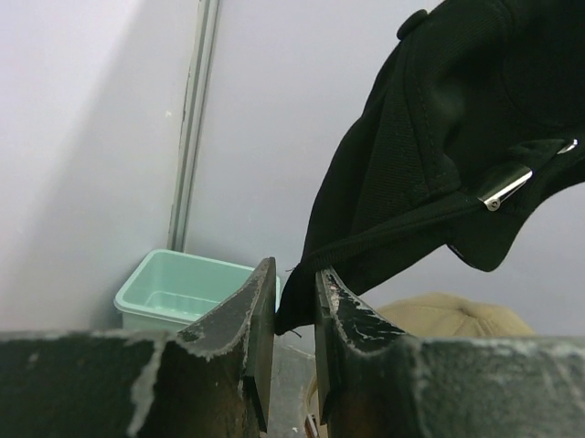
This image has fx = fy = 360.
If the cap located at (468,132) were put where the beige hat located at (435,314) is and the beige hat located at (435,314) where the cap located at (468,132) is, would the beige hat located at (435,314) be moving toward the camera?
yes
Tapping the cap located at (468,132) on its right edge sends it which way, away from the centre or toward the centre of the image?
toward the centre
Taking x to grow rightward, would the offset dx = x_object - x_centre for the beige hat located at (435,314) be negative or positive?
positive
